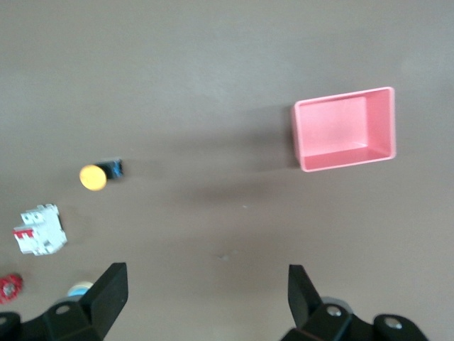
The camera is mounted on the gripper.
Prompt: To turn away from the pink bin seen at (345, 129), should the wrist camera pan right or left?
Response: left

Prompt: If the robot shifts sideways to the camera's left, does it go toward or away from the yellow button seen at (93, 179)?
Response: toward

